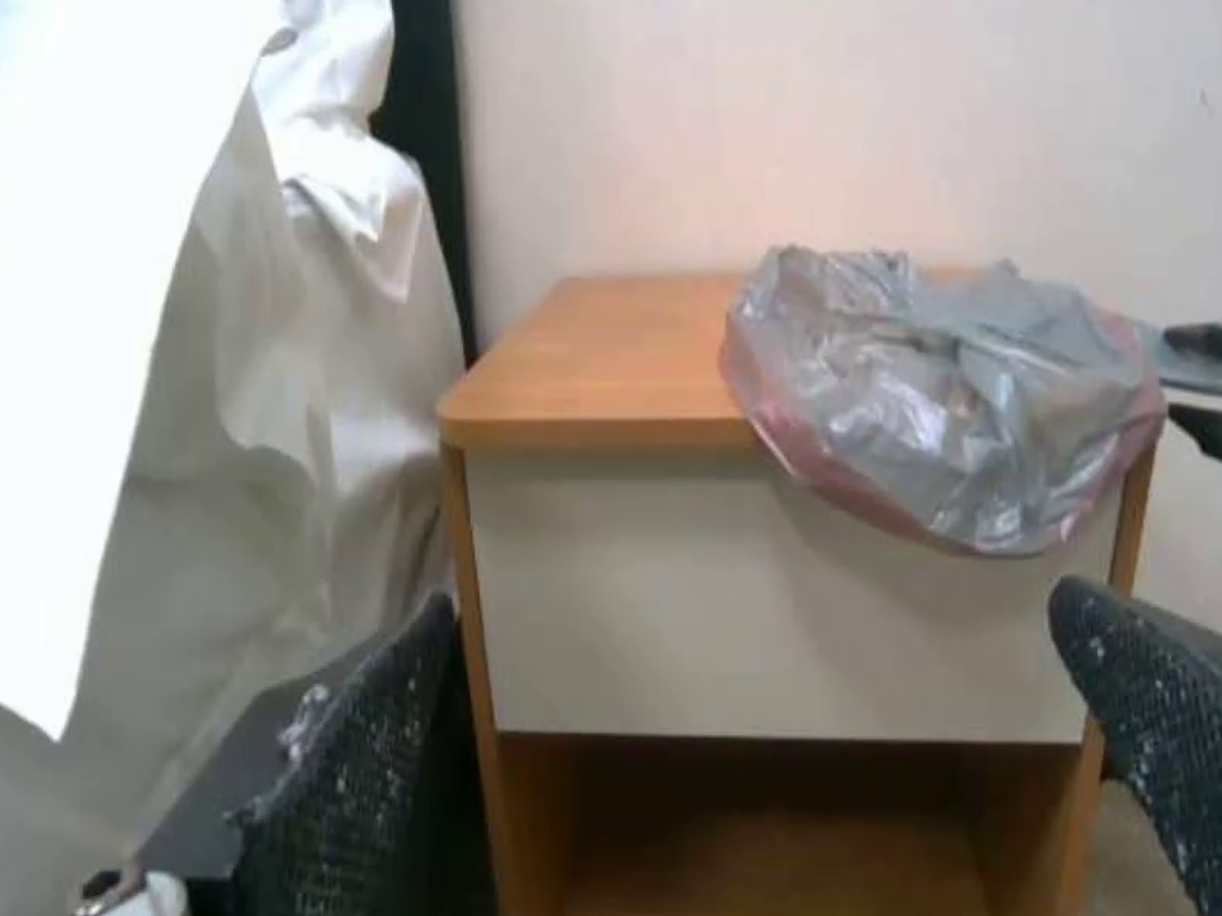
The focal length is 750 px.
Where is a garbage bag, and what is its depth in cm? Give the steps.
Location: (966, 411)
Opposite edges: (727, 326), (1138, 456)
Size in the image = √((1138 - 727)² + (456 - 326)²) = 431 px
True size ≈ 22.9 cm
Distance = focal length × true size / size in the image = 750 × 22.9 / 431 = 39.8 cm
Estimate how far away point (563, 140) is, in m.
0.692
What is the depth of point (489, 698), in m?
0.490
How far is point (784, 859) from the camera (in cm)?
70.0
